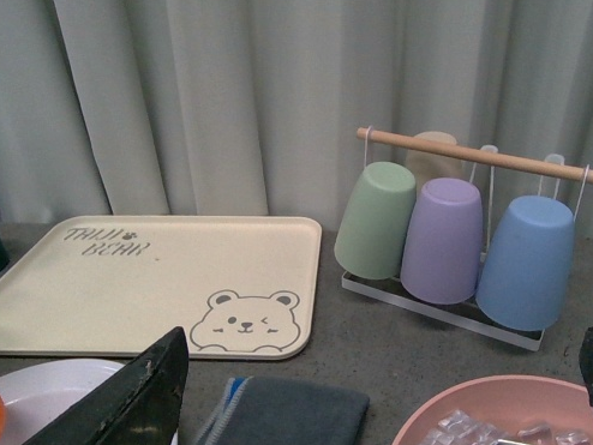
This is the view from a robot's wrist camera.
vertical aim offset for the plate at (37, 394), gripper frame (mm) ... 261 down
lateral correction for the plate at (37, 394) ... left
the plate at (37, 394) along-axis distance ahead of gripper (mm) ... 212
